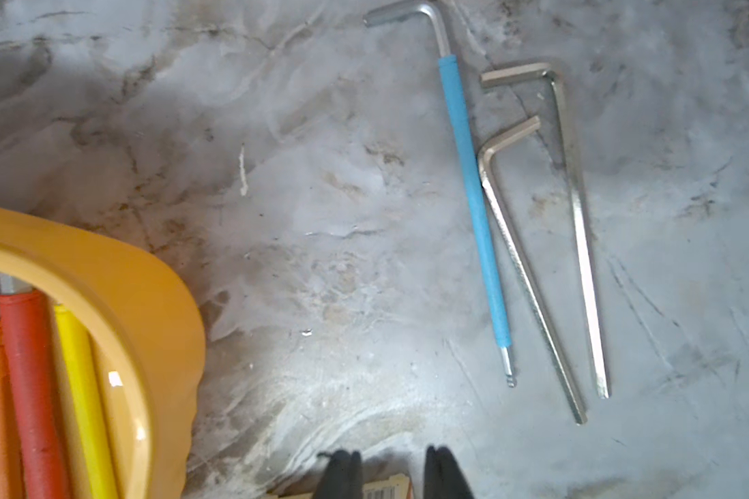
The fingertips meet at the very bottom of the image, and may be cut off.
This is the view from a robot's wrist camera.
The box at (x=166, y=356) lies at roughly 14.7 centimeters from the camera.
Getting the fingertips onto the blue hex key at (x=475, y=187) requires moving 3.0 centimeters right, 1.6 centimeters up and 10.1 centimeters forward.
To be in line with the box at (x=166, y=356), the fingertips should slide 7.4 centimeters left.
